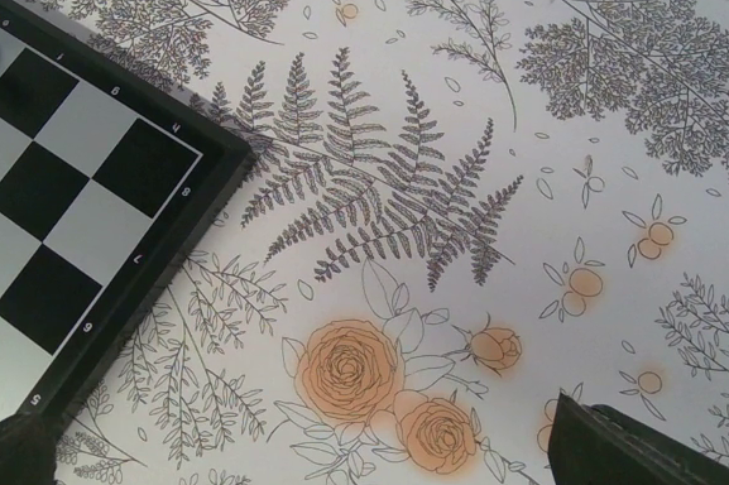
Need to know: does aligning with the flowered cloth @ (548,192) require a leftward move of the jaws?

no

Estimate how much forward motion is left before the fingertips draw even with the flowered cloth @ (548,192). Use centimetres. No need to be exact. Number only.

14

